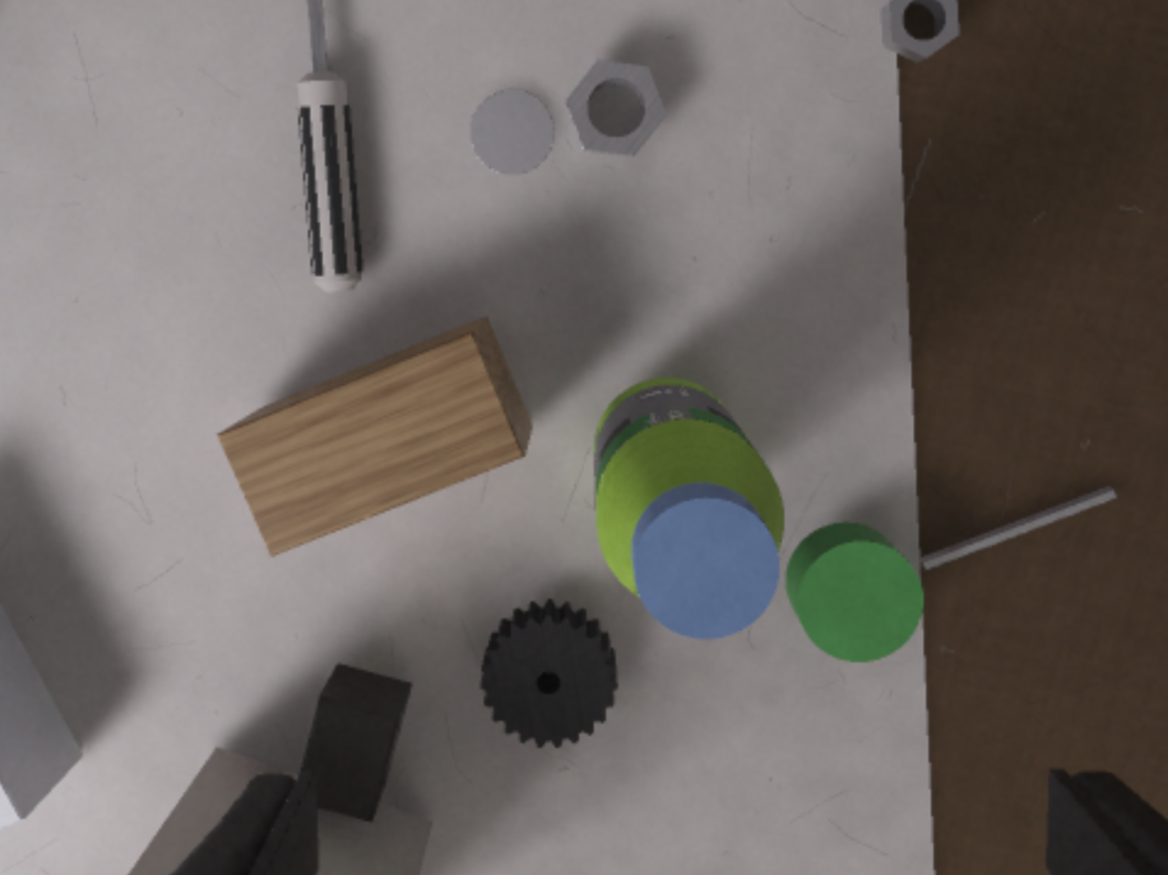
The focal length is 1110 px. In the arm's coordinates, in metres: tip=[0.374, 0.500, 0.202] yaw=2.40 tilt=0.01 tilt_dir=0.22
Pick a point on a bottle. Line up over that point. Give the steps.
Bottle: at (687, 509)
Spot straight below the gripper: (632, 513)
Offset right in the picture ≈ 0.009 m
Offset up in the picture ≈ 0.006 m
Picture right, in the arm's axes = (cos(yaw), sin(yaw)) = (cos(2.40), sin(2.40)) = (-0.737, 0.675)
Picture up, in the arm's axes = (-sin(yaw), cos(yaw)) = (-0.675, -0.737)
Move = offset right × picture right + offset up × picture up = 0.009 × (-0.737, 0.675) + 0.006 × (-0.675, -0.737) = (-0.011, 0.002) m
Target = tip + move = (0.374, 0.500) + (-0.011, 0.002) = (0.363, 0.502) m
Length of the move = √((-0.011)² + 0.002²) = 0.011 m
Lined up to begin with (within 0.02 m)? 0.011 < 0.02, so yes
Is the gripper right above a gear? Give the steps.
Gear: at (541, 692)
Spot straight below the gripper: (632, 513)
Offset right in the picture ≈ -0.025 m
Offset up in the picture ≈ -0.079 m
Picture right, in the arm's axes = (cos(yaw), sin(yaw)) = (cos(2.40), sin(2.40)) = (-0.737, 0.675)
Picture up, in the arm's axes = (-sin(yaw), cos(yaw)) = (-0.675, -0.737)
Move = offset right × picture right + offset up × picture up = -0.025 × (-0.737, 0.675) + (-0.079) × (-0.675, -0.737) = (0.072, 0.041) m
Target = tip + move = (0.374, 0.500) + (0.072, 0.041) = (0.446, 0.541) m
Length of the move = √(0.072² + 0.041²) = 0.083 m
Lined up (within 0.02 m)? 0.083 ≥ 0.02, so no
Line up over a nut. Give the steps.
Nut: at (629, 79)
Spot straight below the gripper: (632, 513)
Offset right in the picture ≈ 0.002 m
Offset up in the picture ≈ 0.105 m
Picture right, in the arm's axes = (cos(yaw), sin(yaw)) = (cos(2.40), sin(2.40)) = (-0.737, 0.675)
Picture up, in the arm's axes = (-sin(yaw), cos(yaw)) = (-0.675, -0.737)
Move = offset right × picture right + offset up × picture up = 0.002 × (-0.737, 0.675) + 0.105 × (-0.675, -0.737) = (-0.072, -0.076) m
Target = tip + move = (0.374, 0.500) + (-0.072, -0.076) = (0.302, 0.424) m
Length of the move = √((-0.072)² + (-0.076)²) = 0.105 m
Lined up to begin with (within 0.02 m)? 0.105 ≥ 0.02, so no
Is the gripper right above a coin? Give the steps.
Coin: at (511, 133)
Spot straight below the gripper: (632, 513)
Offset right in the picture ≈ -0.033 m
Offset up in the picture ≈ 0.091 m
Picture right, in the arm's axes = (cos(yaw), sin(yaw)) = (cos(2.40), sin(2.40)) = (-0.737, 0.675)
Picture up, in the arm's axes = (-sin(yaw), cos(yaw)) = (-0.675, -0.737)
Move = offset right × picture right + offset up × picture up = -0.033 × (-0.737, 0.675) + 0.091 × (-0.675, -0.737) = (-0.037, -0.089) m
Target = tip + move = (0.374, 0.500) + (-0.037, -0.089) = (0.337, 0.411) m
Length of the move = √((-0.037)² + (-0.089)²) = 0.096 m
Lined up (within 0.02 m)? 0.096 ≥ 0.02, so no
